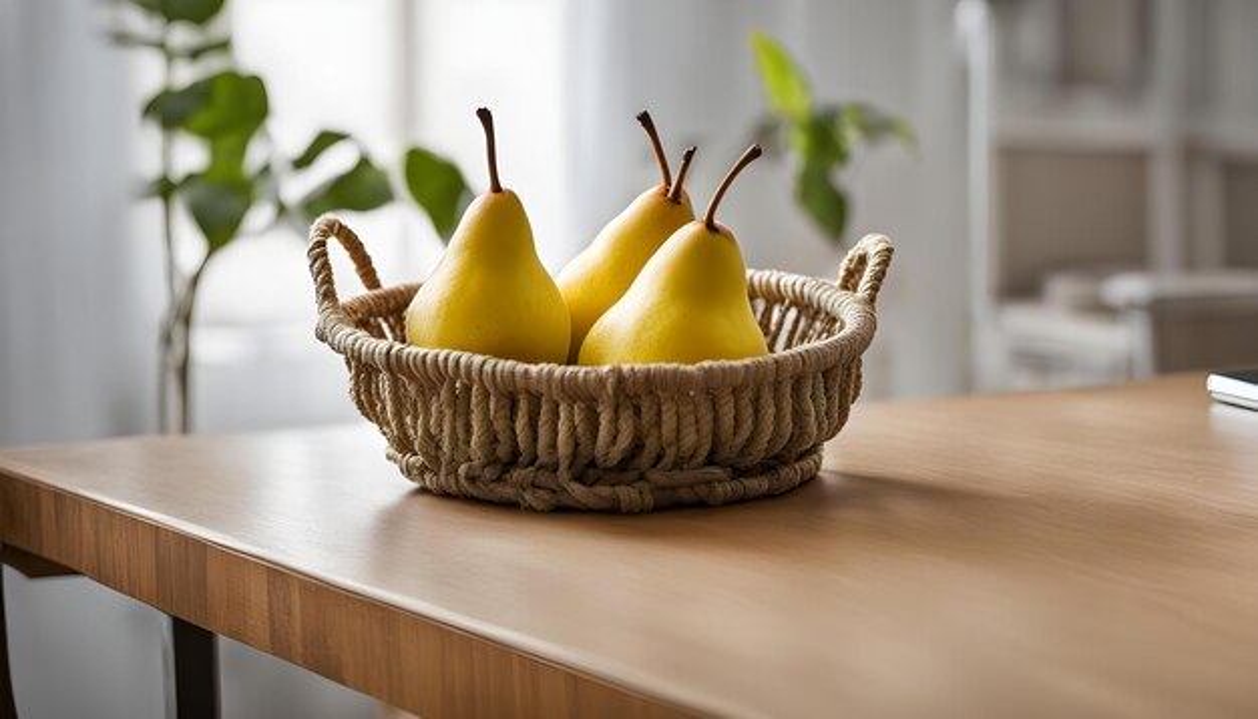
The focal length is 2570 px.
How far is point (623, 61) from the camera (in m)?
2.608
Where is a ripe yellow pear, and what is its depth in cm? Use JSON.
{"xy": [491, 284], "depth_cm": 120.1}
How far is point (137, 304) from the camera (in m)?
2.272
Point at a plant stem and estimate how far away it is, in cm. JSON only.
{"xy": [165, 252], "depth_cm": 225.6}
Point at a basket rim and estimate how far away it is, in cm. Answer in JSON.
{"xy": [613, 374], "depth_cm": 115.2}
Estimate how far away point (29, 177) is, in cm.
218.0
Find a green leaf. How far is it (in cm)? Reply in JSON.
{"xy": [214, 105], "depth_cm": 207.0}
